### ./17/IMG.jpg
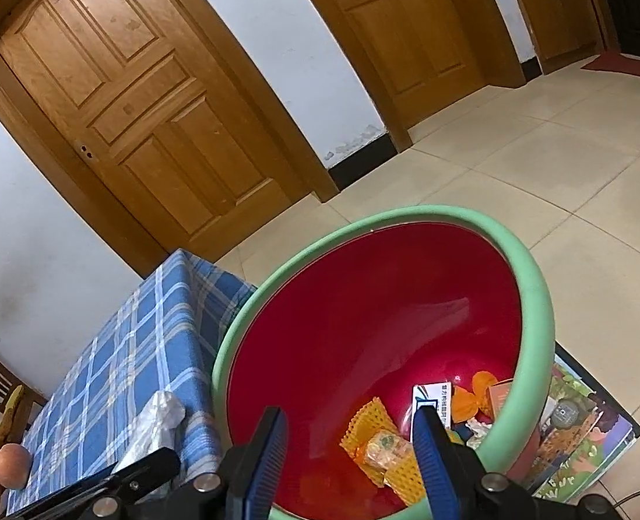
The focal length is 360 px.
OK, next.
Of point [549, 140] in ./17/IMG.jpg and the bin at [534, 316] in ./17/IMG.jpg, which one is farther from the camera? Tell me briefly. That's point [549, 140] in ./17/IMG.jpg.
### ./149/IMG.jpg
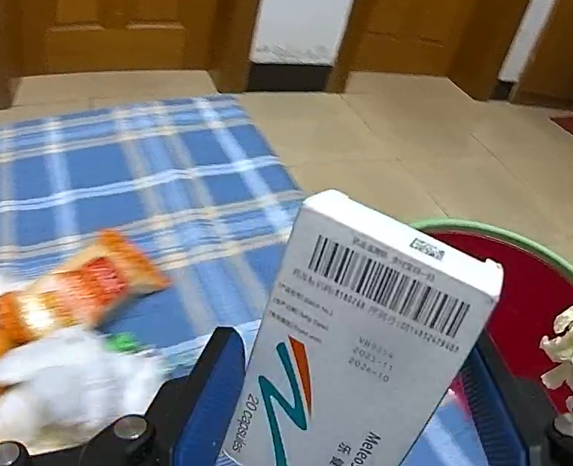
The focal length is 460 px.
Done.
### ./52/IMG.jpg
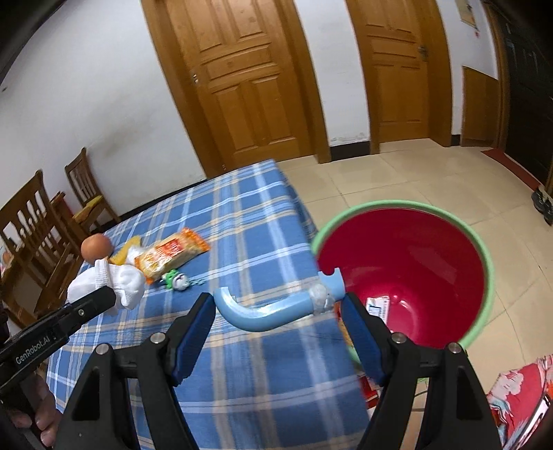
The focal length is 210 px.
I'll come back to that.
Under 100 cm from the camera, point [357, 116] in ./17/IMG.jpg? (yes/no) No.
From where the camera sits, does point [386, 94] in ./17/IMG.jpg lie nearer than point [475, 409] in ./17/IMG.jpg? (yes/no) No.
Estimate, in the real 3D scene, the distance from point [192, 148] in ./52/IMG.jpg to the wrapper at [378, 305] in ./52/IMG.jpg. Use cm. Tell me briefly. Somewhere around 153 cm.
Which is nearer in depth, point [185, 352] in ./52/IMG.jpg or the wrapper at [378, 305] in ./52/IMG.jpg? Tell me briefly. Looks like point [185, 352] in ./52/IMG.jpg.
